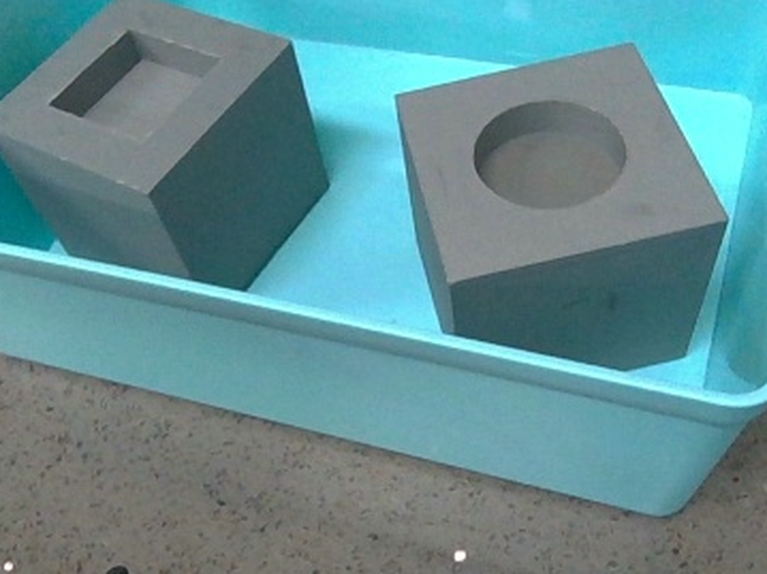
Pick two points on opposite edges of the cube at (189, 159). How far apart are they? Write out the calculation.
Physical size ≈ 11.9 cm
Edges: (77, 32), (272, 253)
Apparent size = √((272 - 77)² + (253 - 32)²) = 295 px
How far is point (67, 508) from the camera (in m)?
0.331
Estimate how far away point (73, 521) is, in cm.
32.8
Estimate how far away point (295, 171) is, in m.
0.367
